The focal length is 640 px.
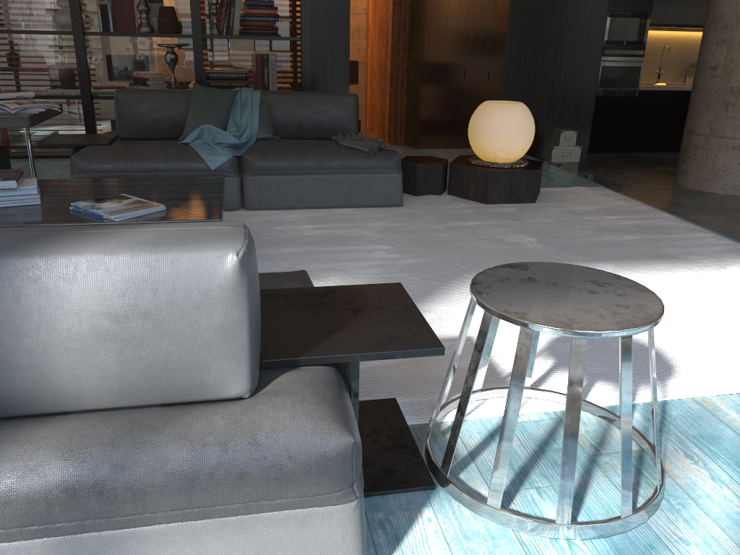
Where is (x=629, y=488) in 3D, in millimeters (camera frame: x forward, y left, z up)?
(1443, -583, -476)

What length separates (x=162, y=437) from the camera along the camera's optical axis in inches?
44.5

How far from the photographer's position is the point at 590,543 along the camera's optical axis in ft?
4.68

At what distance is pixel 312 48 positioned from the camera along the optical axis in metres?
5.65

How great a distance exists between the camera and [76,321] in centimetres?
112

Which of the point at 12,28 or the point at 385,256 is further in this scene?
the point at 12,28

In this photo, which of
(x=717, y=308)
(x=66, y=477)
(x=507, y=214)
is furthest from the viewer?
(x=507, y=214)

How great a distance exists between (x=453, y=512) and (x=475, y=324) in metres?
1.09

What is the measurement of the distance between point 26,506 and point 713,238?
3.74m

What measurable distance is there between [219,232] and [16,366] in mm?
421

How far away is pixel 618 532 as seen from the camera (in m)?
1.44

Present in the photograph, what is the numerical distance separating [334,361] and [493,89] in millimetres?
5524

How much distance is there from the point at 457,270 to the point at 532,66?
382cm

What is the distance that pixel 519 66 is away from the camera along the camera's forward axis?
612 centimetres

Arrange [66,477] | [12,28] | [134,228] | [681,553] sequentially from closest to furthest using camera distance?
[66,477], [134,228], [681,553], [12,28]

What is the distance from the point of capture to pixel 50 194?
303 centimetres

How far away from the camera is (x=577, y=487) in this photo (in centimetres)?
161

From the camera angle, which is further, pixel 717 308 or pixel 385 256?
pixel 385 256

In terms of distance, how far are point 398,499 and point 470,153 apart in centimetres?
523

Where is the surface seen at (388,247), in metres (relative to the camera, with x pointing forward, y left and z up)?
(3.40, -0.10, 0.16)

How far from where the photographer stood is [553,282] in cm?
161

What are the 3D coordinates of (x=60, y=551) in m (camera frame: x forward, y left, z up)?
(1.11, 0.54, -0.47)

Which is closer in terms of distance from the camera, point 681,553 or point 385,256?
point 681,553
